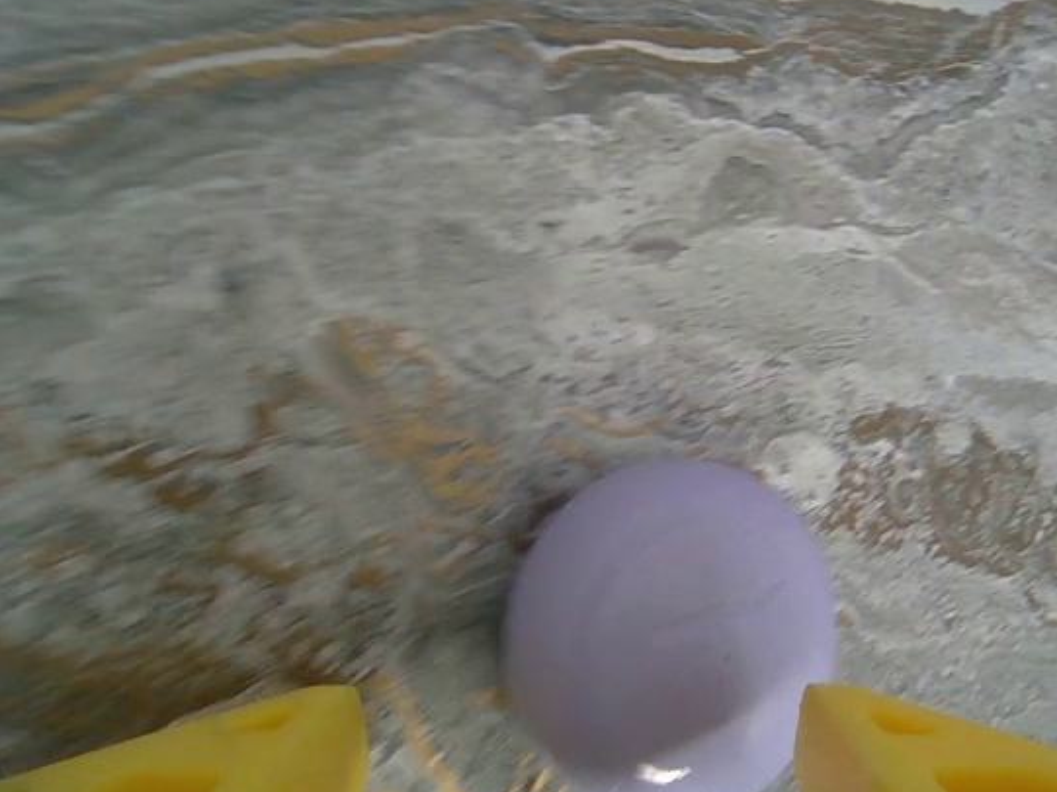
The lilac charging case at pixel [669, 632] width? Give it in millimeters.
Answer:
about 47mm
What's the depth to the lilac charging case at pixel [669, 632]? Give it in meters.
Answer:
about 0.098m
